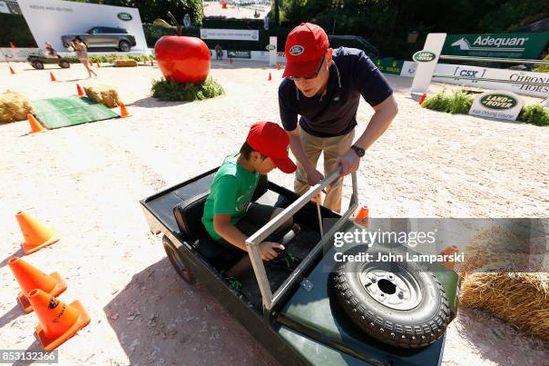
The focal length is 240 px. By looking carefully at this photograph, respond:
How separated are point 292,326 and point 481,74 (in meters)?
17.4

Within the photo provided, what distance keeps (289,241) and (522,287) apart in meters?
2.10

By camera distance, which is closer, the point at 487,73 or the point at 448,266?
the point at 448,266

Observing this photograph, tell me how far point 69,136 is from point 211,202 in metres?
6.25

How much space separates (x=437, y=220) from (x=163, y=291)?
3871mm

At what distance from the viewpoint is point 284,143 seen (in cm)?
168

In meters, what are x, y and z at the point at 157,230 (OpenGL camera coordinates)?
(-1.23, -0.50, -2.49)

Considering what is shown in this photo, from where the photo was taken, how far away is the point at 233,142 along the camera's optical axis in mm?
5937

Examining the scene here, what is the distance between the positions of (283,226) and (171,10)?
36.2m

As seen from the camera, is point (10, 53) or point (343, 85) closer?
point (343, 85)

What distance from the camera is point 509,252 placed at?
2.59 m

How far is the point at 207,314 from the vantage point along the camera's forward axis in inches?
93.2

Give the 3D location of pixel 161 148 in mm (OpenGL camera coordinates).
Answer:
(-2657, 806, -5540)

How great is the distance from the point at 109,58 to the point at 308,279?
75.0ft

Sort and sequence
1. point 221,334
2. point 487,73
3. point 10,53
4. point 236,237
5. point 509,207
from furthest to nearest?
point 10,53
point 487,73
point 509,207
point 221,334
point 236,237

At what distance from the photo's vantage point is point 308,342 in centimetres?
141

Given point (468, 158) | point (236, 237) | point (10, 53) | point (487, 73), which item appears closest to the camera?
point (236, 237)

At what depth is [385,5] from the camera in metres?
26.3

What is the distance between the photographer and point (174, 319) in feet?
7.62

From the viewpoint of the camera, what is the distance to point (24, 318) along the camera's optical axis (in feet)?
7.48

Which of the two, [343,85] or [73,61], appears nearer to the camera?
[343,85]

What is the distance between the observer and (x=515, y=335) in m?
2.18

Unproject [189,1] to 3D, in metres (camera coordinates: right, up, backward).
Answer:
(-10.74, 22.81, -29.83)
